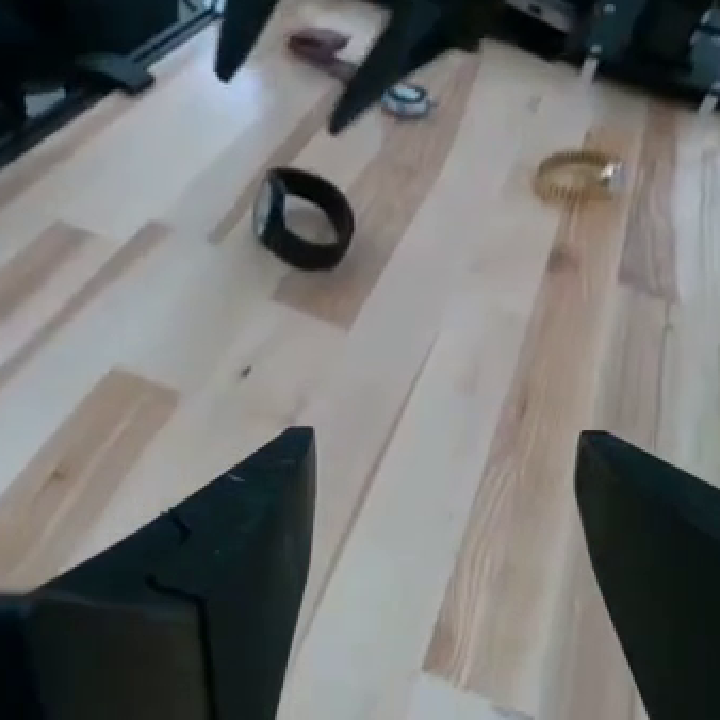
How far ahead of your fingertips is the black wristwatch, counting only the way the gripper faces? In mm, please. 274 mm
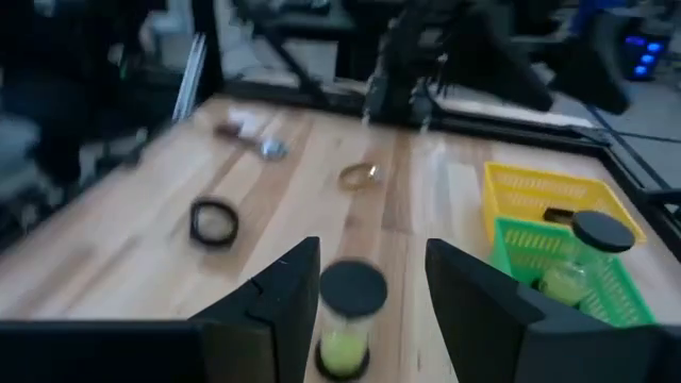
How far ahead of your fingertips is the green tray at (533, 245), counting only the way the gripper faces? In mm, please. 226 mm
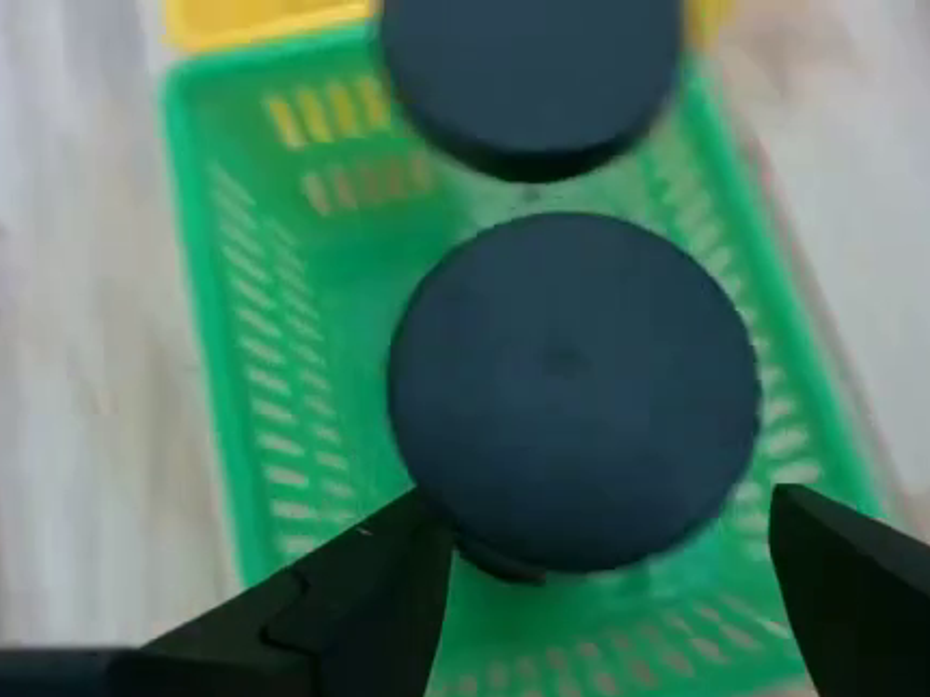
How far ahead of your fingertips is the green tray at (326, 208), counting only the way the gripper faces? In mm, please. 98 mm
